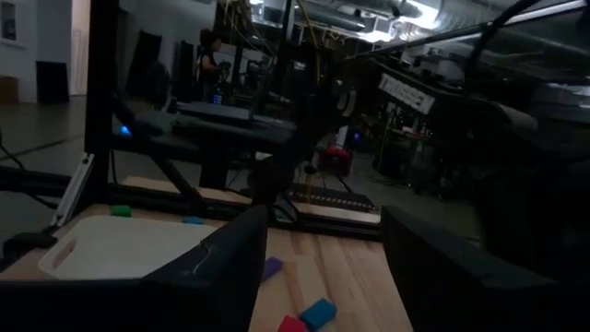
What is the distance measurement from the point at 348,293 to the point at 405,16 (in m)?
4.97

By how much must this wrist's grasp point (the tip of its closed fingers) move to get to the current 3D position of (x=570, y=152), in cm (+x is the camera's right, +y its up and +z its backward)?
(18.9, 2.9, -10.7)

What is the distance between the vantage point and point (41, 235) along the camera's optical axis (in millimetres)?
479

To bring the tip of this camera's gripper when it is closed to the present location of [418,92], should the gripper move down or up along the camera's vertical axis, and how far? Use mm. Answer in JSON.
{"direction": "up", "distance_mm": 99}

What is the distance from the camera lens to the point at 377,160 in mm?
5080

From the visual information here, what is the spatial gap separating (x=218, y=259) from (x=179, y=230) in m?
0.43

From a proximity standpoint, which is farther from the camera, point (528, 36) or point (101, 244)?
point (528, 36)

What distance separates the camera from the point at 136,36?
13.249 feet

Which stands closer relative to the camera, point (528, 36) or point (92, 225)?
point (92, 225)

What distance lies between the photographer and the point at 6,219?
0.54 m

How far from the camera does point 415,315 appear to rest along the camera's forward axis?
0.269 feet

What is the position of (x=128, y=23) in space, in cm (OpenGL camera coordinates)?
(-229.5, 194.4, -400.8)

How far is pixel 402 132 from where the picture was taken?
4864 mm

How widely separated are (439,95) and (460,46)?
535.8 centimetres

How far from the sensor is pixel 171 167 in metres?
0.65

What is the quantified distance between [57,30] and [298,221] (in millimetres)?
4913

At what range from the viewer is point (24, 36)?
367.5 cm

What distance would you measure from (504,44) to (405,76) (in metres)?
5.31

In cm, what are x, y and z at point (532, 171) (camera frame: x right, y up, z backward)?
(18.1, -0.4, -22.8)

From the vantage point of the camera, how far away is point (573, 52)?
410.4 cm

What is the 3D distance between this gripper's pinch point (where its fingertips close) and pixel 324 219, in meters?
0.68

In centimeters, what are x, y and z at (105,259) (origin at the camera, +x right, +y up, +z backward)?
(-28.1, -13.5, -43.2)

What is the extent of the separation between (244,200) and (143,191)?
0.24 metres

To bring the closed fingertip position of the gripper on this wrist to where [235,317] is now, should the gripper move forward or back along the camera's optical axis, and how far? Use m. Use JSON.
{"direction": "back", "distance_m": 0.037}

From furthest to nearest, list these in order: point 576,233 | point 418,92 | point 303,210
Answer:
point 303,210, point 418,92, point 576,233

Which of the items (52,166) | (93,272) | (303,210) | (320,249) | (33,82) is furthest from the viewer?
(33,82)

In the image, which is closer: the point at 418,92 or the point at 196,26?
the point at 418,92
